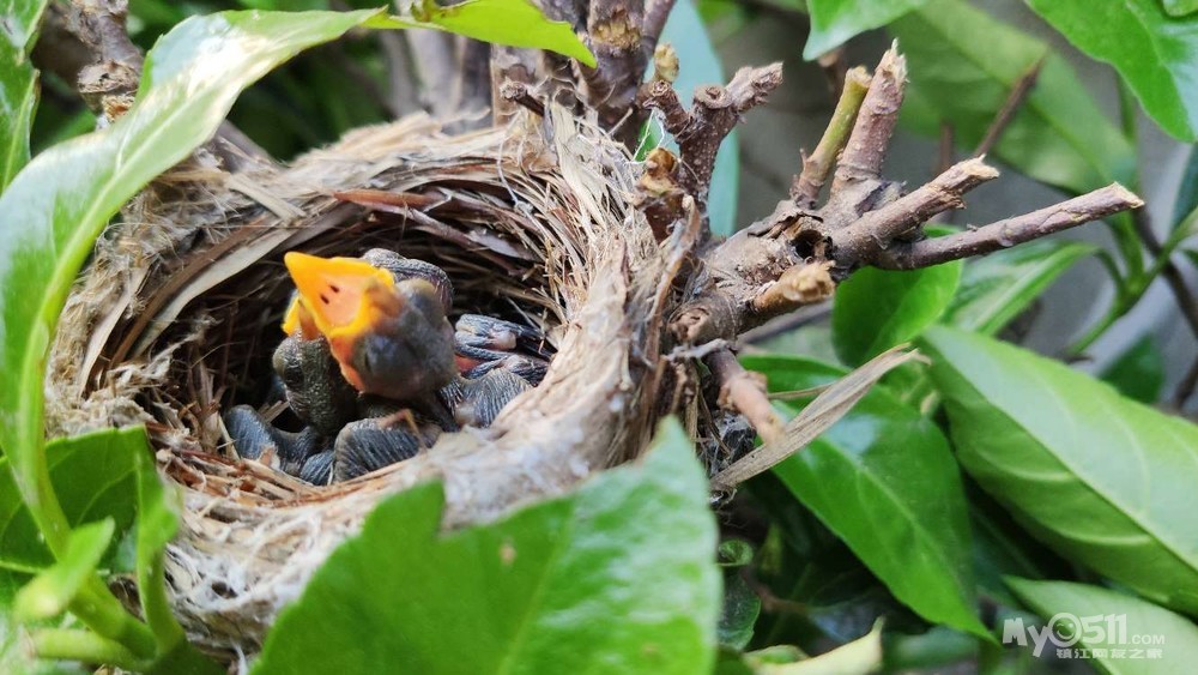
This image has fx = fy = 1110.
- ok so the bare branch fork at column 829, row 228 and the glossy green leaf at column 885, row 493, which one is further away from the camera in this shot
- The glossy green leaf
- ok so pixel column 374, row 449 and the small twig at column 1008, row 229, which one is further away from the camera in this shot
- Pixel column 374, row 449
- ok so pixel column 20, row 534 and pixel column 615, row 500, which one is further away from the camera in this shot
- Pixel column 20, row 534
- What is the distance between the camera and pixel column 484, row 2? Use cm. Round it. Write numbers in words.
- Sixteen centimetres
